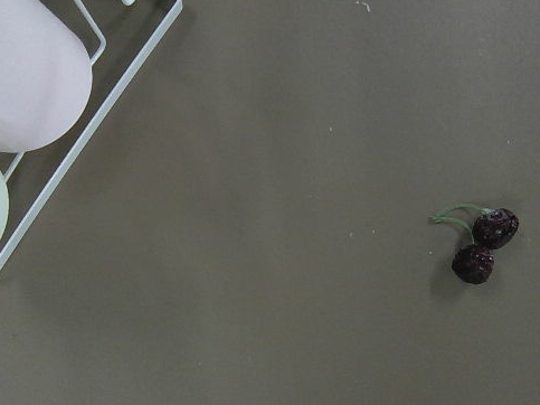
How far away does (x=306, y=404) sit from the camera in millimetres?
341

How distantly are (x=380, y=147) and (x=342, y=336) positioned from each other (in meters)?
0.13

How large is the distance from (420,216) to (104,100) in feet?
0.75

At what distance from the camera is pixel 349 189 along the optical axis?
0.36 m

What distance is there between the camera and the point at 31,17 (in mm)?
215

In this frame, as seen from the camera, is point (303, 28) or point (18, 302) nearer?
point (18, 302)

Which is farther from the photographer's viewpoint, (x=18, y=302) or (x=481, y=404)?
(x=481, y=404)

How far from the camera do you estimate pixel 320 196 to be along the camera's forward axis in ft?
1.17

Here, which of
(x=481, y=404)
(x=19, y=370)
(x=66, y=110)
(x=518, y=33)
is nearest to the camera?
(x=66, y=110)

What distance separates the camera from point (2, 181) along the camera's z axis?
25.7 centimetres

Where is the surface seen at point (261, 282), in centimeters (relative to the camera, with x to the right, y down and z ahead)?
(-0.6, 5.4, 34.7)

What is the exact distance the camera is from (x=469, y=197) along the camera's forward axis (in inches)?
14.49

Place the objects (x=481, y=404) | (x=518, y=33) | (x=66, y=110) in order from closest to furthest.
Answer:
(x=66, y=110), (x=481, y=404), (x=518, y=33)

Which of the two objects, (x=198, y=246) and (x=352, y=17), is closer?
(x=198, y=246)

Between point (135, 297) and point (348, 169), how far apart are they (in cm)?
16.7

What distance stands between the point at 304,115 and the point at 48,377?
24.3 cm

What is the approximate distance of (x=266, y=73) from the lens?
363 millimetres

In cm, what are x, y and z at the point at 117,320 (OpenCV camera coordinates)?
(-10.0, 7.7, 33.4)

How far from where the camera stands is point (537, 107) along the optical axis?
0.38 metres

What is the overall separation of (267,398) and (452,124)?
0.23 m

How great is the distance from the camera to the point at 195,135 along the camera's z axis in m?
0.35

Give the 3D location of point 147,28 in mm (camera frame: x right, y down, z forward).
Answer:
(-84, -119, 357)
